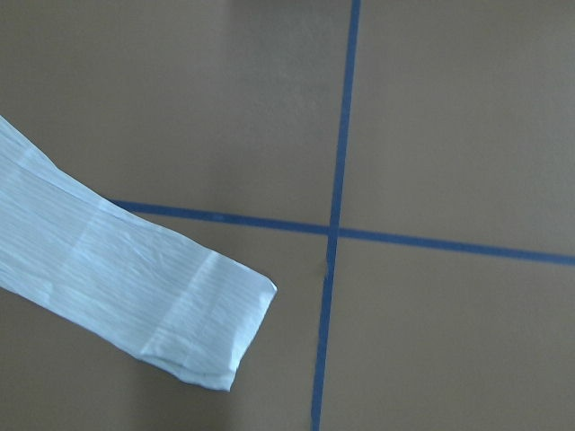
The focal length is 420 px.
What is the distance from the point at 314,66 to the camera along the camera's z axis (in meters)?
0.46

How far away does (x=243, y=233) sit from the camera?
43.0 cm

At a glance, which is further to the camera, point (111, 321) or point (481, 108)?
point (481, 108)

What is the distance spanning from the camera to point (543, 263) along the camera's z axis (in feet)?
1.45

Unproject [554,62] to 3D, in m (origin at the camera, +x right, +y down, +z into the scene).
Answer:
(0.308, -0.176, 0.479)

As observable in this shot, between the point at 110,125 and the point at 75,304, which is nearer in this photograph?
the point at 75,304

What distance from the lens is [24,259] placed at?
41.1 cm

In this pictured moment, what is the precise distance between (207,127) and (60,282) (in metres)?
0.21

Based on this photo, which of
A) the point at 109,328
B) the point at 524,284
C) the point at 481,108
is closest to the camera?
the point at 109,328

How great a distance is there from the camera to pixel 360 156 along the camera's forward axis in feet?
1.47

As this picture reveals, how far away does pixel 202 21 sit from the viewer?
18.27 inches

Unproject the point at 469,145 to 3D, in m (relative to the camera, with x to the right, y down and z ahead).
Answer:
(0.199, -0.076, 0.457)

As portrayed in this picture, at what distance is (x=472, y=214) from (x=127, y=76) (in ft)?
1.31

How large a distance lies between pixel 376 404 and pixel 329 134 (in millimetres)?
281

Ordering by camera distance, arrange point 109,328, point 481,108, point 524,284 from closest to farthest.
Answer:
1. point 109,328
2. point 524,284
3. point 481,108

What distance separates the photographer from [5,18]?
0.45m

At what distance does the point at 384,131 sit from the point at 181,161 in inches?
8.67

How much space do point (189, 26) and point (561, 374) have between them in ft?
1.78

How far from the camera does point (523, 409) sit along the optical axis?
417 millimetres

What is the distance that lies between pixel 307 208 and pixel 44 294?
0.28m

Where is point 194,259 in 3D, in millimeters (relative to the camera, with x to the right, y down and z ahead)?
(-95, 46, 421)

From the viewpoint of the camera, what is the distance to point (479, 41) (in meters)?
0.48

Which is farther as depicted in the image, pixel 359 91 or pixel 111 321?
pixel 359 91
